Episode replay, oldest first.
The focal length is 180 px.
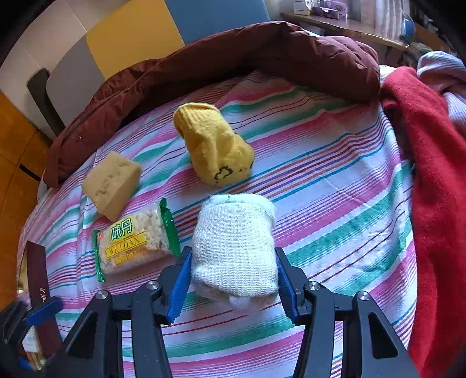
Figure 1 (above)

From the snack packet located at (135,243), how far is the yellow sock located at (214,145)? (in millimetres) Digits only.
113
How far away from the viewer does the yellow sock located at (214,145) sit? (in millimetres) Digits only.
129
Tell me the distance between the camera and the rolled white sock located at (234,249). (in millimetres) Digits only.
96
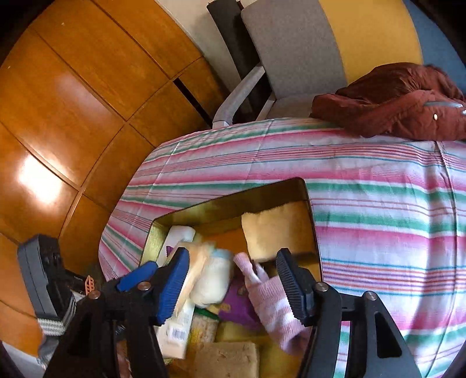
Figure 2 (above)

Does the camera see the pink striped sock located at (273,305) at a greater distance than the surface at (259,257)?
no
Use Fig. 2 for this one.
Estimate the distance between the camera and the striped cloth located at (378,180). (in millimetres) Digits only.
178
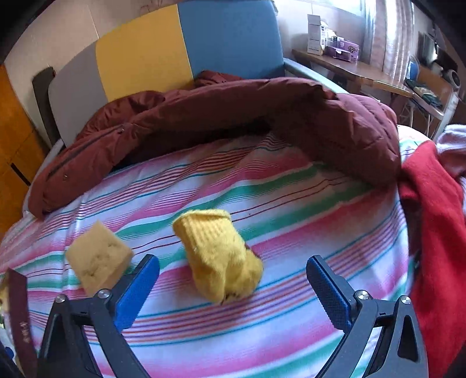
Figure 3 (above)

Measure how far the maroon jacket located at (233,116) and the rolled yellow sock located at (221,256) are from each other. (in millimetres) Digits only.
164
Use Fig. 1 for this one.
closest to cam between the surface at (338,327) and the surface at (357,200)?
surface at (338,327)
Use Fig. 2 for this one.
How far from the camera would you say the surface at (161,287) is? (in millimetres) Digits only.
77
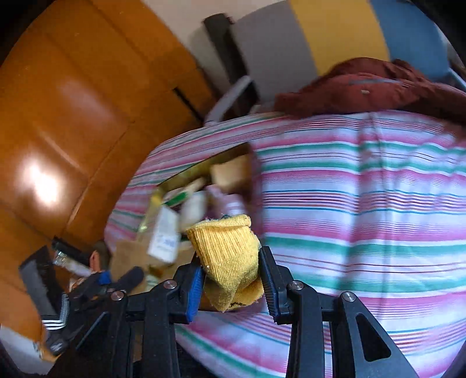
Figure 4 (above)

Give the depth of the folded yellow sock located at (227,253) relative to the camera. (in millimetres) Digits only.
94
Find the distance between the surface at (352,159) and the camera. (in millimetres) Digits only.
241
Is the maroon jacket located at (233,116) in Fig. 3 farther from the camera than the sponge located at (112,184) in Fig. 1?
yes
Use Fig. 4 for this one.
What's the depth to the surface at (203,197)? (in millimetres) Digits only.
325
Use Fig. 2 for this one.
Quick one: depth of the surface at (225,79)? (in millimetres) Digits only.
1101
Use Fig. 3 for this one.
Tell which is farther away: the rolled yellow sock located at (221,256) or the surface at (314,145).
surface at (314,145)
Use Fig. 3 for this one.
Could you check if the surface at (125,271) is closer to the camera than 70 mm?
no
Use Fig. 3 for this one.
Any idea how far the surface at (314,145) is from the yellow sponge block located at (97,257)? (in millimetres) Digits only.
265
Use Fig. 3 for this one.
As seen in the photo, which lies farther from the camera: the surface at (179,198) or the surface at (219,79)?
surface at (219,79)
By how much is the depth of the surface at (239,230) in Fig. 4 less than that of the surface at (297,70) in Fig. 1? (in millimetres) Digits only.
74
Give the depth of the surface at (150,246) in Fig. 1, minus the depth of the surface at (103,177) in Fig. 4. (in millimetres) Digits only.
-602
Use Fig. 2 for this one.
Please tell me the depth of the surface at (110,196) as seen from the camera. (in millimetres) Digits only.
695
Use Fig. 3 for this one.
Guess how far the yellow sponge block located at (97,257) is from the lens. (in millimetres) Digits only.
133
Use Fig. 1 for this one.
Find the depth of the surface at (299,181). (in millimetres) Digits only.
155
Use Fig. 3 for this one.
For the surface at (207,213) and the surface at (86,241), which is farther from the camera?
surface at (86,241)
